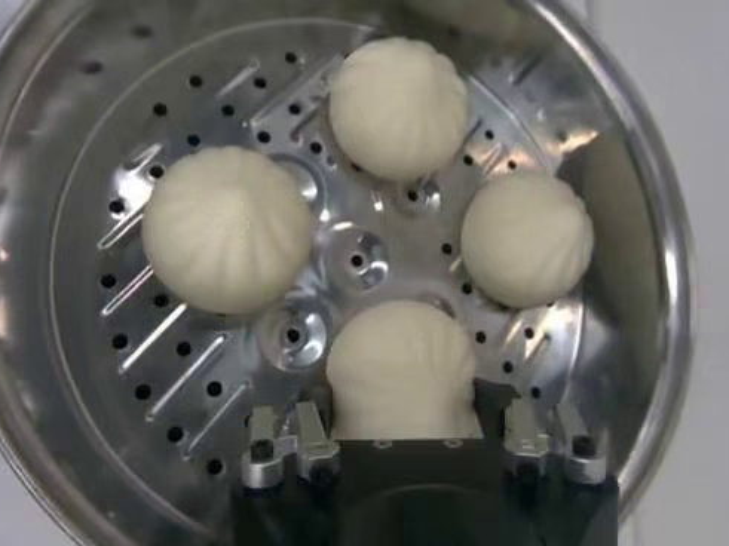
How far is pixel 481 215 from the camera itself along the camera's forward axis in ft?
0.836

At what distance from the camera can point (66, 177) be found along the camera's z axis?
21.7 centimetres

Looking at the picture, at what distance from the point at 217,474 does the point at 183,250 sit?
102mm

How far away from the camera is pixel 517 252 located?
0.243 meters

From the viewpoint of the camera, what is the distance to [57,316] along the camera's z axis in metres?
0.210

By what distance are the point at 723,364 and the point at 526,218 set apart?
0.782 feet

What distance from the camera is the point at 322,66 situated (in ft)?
0.914

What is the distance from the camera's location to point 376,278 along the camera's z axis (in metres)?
0.258

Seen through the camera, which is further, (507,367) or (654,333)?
(507,367)

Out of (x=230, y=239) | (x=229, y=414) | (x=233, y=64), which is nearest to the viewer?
(x=230, y=239)

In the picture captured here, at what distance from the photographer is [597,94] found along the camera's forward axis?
25.6 cm

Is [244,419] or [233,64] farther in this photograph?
[233,64]

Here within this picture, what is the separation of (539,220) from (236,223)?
5.74 inches

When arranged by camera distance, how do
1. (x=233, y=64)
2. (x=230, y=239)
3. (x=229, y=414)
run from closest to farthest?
(x=230, y=239) < (x=229, y=414) < (x=233, y=64)

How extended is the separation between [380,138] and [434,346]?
4.08 inches

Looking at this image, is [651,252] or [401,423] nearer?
[401,423]

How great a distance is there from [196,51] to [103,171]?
0.079 metres

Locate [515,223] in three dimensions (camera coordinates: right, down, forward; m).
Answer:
(0.077, -0.025, 0.245)

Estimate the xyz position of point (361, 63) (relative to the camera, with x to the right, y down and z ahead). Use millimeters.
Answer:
(-1, -103, 241)

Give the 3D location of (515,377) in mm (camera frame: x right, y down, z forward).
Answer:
(84, 58, 266)

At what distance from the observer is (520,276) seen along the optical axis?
244mm

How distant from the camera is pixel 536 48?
0.262m

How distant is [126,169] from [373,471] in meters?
0.182
